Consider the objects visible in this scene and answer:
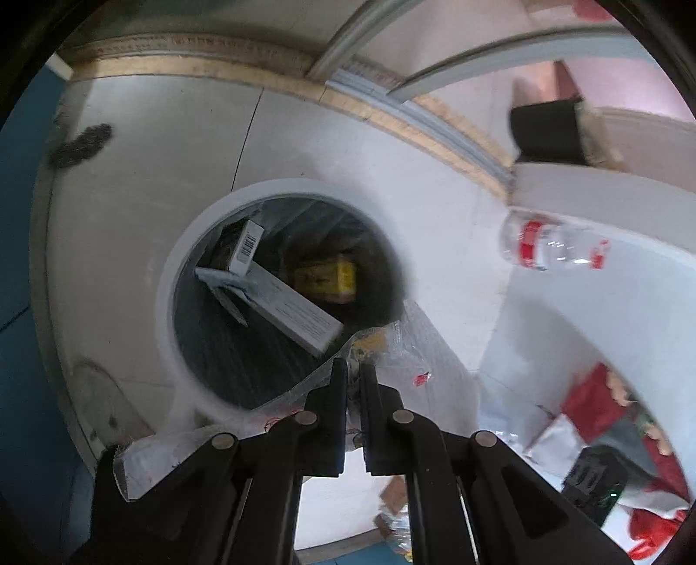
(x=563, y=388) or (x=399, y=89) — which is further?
(x=563, y=388)

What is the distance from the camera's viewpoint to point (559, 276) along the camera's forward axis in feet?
2.141

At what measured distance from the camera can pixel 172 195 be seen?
0.396m

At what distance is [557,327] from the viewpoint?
0.644 metres

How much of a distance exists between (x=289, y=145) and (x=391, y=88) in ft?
0.875

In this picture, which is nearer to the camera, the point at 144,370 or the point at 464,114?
the point at 144,370

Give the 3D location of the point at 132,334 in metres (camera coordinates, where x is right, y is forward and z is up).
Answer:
(-0.457, 0.423, -0.083)

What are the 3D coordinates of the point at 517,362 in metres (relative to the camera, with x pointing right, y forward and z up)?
(0.578, 0.762, -0.233)

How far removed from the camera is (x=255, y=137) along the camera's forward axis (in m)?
0.432

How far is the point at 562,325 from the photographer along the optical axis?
0.628 meters

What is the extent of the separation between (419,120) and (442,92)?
15.2 centimetres

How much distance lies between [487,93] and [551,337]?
2.716 feet

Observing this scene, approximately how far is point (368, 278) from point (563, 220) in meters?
0.687

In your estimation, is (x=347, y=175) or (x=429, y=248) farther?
(x=429, y=248)

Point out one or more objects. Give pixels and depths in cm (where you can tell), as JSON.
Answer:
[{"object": "red label", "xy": [530, 244], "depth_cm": 66.1}, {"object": "clear plastic wrapper", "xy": [394, 348]}, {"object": "yellow packet", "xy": [324, 278]}, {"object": "white round trash bin", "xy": [174, 278]}]

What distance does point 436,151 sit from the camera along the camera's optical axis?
60.3cm

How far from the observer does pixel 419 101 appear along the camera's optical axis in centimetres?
53.6

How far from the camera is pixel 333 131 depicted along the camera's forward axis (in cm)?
48.9
